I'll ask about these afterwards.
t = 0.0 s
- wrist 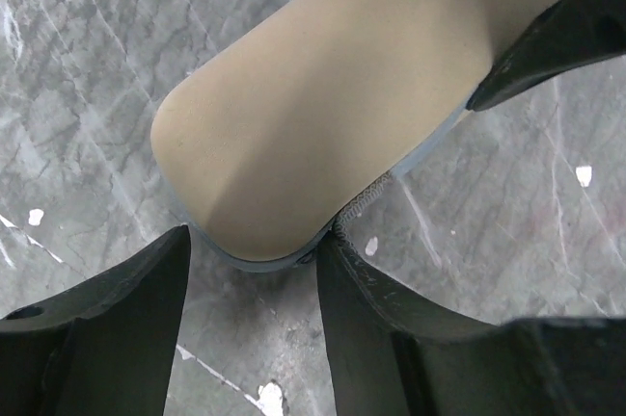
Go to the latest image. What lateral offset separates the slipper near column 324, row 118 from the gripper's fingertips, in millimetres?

right 22

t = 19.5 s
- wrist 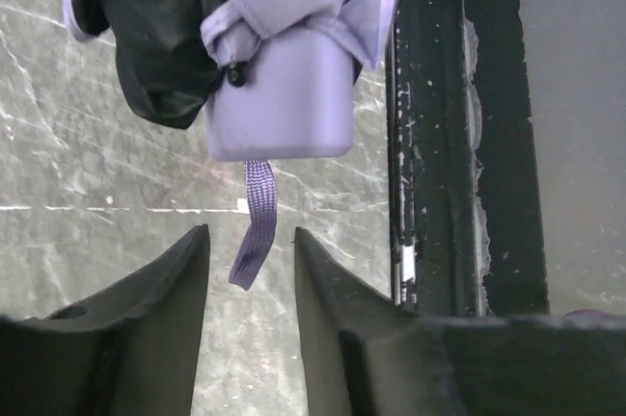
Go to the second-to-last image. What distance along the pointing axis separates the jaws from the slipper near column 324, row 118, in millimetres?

12

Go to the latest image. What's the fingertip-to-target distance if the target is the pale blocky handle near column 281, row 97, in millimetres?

82

